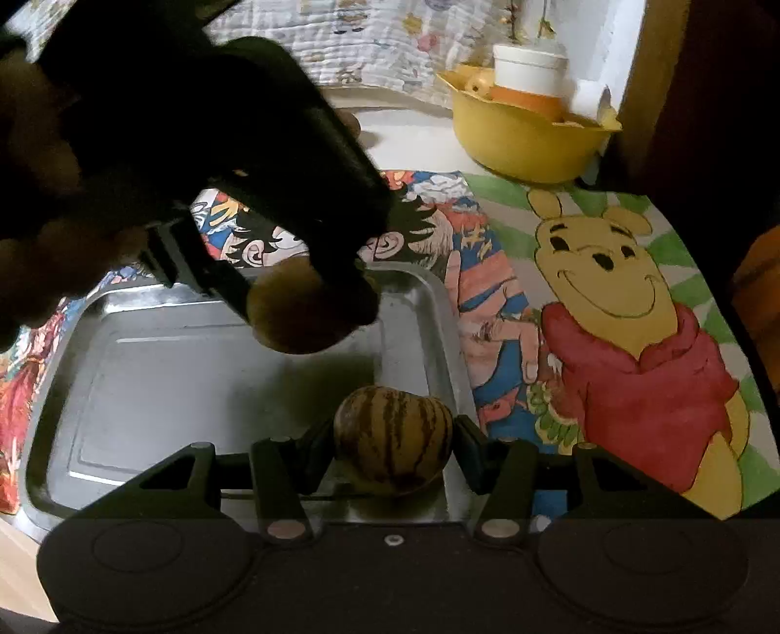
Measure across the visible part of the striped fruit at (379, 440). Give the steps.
Real size ≈ 4.0 cm
Edges: (334, 437), (450, 446)
Size in the image = √((450 − 334)² + (446 − 437)²) = 116 px
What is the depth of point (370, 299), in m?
0.168
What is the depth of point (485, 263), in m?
0.264
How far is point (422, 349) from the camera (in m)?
0.231
